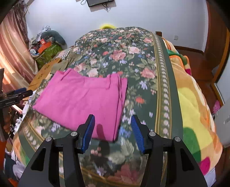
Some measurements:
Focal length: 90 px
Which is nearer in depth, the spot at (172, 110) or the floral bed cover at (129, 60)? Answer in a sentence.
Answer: Comparing the spot at (172, 110) with the floral bed cover at (129, 60), the nearer to the camera is the spot at (172, 110).
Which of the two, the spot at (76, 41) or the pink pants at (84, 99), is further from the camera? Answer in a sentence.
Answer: Of the spot at (76, 41) and the pink pants at (84, 99), the more remote from the camera is the spot at (76, 41).
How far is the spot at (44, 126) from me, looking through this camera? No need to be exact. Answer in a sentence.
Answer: The distance from the camera to the spot at (44, 126) is 15 cm.
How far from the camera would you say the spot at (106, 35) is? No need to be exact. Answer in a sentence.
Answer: The spot at (106, 35) is at a depth of 60 cm.
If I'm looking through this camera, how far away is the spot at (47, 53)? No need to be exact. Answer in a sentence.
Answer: The estimated depth of the spot at (47, 53) from the camera is 112 cm.
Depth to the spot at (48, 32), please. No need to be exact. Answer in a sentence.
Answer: The camera is separated from the spot at (48, 32) by 102 cm.
